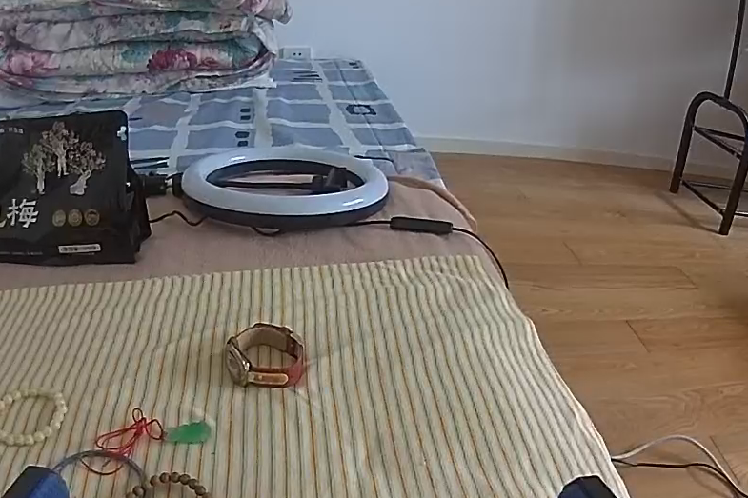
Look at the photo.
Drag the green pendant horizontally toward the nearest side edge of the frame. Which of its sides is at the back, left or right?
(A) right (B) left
(A)
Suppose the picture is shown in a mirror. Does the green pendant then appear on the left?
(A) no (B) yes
(A)
